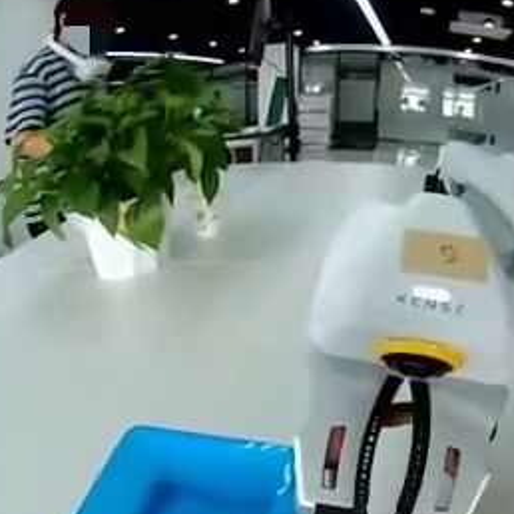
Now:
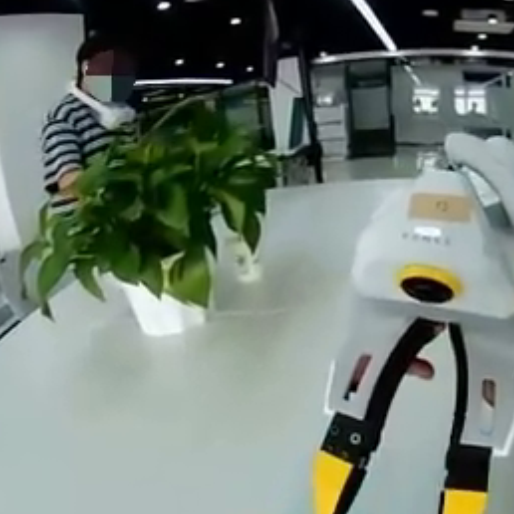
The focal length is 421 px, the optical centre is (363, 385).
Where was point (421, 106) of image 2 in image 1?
[408, 104]
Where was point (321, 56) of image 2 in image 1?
[314, 45]
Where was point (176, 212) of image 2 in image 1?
[138, 152]
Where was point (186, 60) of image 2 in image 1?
[180, 36]
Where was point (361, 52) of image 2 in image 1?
[354, 44]
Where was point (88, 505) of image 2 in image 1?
[17, 422]
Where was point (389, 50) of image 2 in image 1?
[382, 45]
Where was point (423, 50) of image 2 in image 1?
[416, 48]
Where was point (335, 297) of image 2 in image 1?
[288, 257]
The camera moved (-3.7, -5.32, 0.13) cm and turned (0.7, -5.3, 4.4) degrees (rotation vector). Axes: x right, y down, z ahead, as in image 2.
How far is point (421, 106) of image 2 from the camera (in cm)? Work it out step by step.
Match in image 1: (408, 104)
Lens distortion: too large to triangulate
Depth ≈ 489.0 cm
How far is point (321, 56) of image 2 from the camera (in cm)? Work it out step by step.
Match in image 1: (314, 45)
Lens distortion: too large to triangulate
Depth ≈ 456.9 cm
